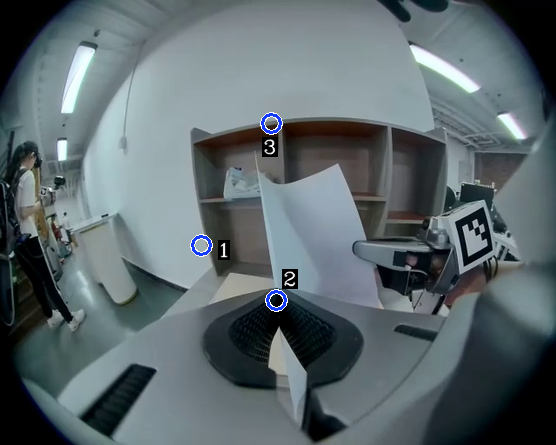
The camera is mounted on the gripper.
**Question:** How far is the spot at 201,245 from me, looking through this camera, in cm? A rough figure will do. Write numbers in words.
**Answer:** sixty-seven centimetres

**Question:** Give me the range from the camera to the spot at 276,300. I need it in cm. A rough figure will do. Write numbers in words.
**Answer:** ten centimetres

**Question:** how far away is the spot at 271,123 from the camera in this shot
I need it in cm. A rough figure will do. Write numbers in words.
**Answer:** thirty-one centimetres

